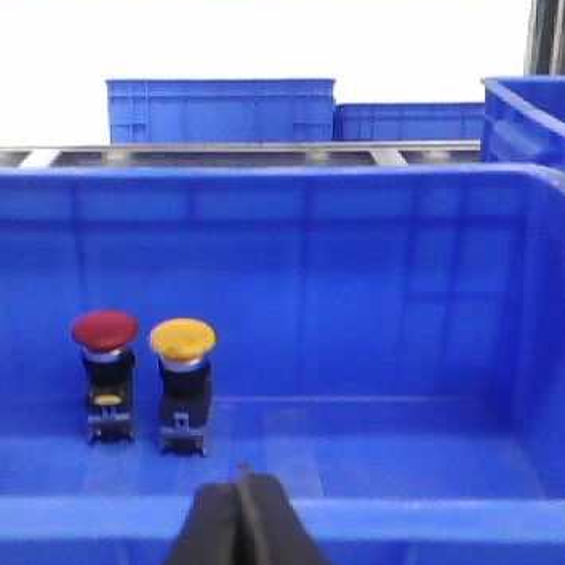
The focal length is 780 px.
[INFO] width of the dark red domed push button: 4 cm
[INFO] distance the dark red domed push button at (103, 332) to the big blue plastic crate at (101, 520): 27 cm
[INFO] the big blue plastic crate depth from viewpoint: 18 cm
